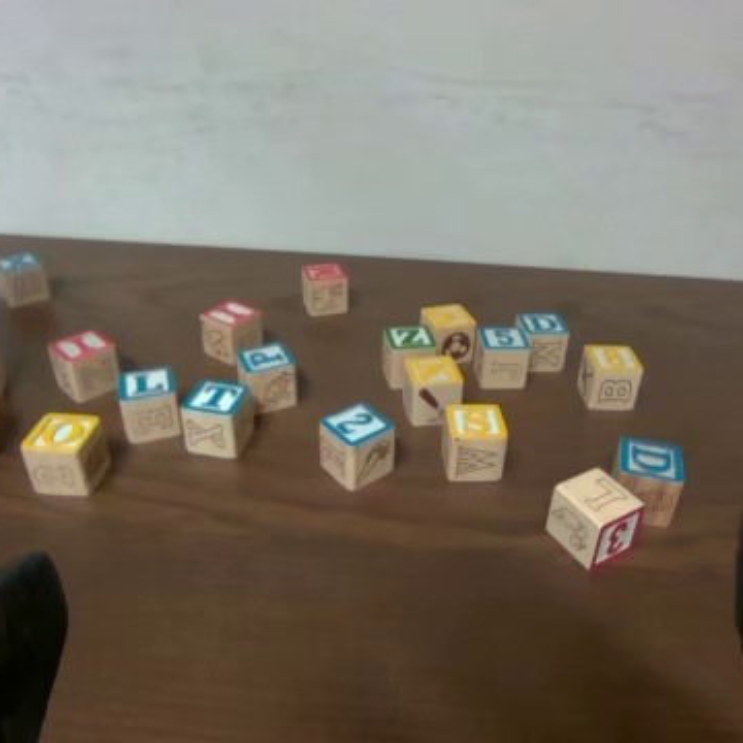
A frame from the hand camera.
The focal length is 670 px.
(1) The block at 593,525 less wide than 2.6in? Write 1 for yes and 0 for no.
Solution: 1
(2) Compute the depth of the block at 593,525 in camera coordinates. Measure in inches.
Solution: 11.6
